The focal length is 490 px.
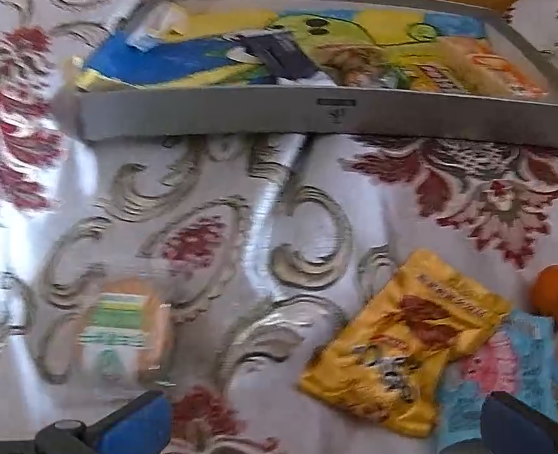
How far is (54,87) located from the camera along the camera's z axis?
31.1cm

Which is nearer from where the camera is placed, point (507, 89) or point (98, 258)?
point (98, 258)

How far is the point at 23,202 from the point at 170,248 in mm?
108

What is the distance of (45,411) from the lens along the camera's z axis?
191mm

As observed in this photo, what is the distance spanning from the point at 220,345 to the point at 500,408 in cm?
13.6

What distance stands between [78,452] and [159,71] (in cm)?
34.5

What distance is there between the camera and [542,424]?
92 millimetres

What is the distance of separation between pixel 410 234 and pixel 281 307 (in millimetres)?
88

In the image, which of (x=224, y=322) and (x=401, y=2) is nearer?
(x=224, y=322)

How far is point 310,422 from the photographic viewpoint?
202 mm

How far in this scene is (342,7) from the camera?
47.5cm

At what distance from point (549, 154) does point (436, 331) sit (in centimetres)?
16.7

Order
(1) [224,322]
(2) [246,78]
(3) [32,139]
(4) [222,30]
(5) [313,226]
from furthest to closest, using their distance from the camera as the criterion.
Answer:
1. (4) [222,30]
2. (2) [246,78]
3. (3) [32,139]
4. (5) [313,226]
5. (1) [224,322]

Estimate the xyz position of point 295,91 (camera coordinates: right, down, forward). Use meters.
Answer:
(0.008, -0.081, 0.282)

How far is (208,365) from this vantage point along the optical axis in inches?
8.51

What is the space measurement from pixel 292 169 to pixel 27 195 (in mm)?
167

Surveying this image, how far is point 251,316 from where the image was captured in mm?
221

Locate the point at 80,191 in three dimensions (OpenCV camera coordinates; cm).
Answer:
(-13.2, -2.6, 30.2)

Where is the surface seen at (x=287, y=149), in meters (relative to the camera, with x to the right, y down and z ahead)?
(0.005, -0.048, 0.301)

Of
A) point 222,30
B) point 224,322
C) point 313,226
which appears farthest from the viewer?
point 222,30

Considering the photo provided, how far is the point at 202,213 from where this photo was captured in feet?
0.90

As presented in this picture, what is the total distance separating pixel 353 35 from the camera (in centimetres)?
44.5

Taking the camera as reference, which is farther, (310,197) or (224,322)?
(310,197)
